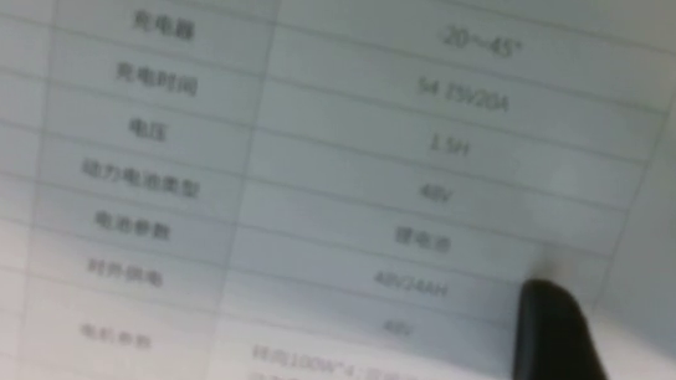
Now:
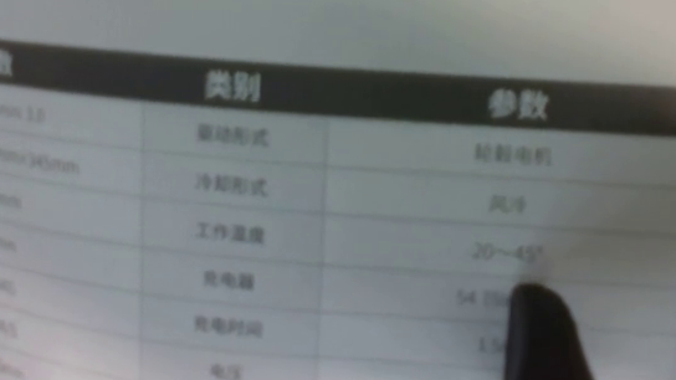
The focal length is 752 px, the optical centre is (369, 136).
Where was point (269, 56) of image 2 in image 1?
out of view
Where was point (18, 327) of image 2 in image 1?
out of view
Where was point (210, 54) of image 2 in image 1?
out of view
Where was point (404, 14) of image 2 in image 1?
out of view
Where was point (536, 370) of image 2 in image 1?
on the gripper
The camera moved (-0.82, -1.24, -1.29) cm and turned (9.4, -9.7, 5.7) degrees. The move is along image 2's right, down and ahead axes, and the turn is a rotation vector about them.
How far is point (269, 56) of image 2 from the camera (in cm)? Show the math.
Match in image 1: out of view, so can't triangulate
Depth ≈ 13.3 cm
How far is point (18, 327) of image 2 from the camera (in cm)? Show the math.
Match in image 1: out of view, so can't triangulate
Depth ≈ 15.2 cm
